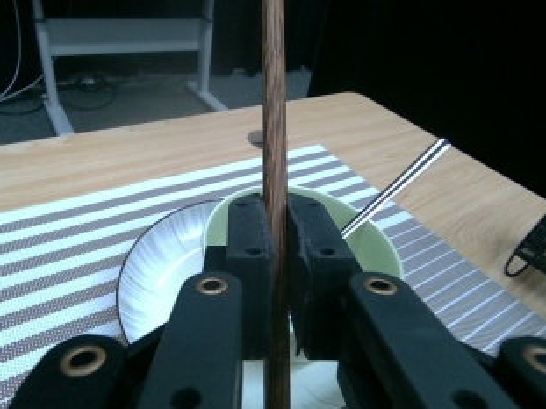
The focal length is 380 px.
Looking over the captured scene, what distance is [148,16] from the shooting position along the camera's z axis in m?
1.834

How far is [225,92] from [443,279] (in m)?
1.949

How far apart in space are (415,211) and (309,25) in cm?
225.0

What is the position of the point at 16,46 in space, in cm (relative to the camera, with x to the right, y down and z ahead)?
(-115.4, -71.5, 160.0)

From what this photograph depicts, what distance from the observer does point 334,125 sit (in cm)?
54.2

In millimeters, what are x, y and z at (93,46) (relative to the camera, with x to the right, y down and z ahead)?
(-774, -685, 1572)

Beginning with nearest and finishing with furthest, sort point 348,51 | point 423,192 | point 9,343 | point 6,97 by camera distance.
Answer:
point 9,343 → point 423,192 → point 348,51 → point 6,97

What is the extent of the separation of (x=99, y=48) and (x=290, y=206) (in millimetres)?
1816

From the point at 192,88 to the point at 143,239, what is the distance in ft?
6.268

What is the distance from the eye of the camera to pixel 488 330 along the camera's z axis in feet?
1.016

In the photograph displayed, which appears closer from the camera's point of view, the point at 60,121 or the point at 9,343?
the point at 9,343

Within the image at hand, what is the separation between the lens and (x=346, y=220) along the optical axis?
0.274 meters

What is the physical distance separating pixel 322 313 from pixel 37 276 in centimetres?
26.1

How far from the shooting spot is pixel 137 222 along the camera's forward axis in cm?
32.1

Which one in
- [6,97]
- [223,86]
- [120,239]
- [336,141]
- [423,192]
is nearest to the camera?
[120,239]

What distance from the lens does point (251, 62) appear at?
7.706 ft

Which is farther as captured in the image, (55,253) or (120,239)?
(120,239)

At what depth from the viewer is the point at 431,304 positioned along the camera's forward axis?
32.0 centimetres

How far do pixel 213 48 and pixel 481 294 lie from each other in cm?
213.8

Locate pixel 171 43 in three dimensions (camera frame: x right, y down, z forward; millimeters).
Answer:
(-487, -773, 1777)

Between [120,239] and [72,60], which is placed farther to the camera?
[72,60]

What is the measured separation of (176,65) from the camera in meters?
2.157

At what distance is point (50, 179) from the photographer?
0.340 meters
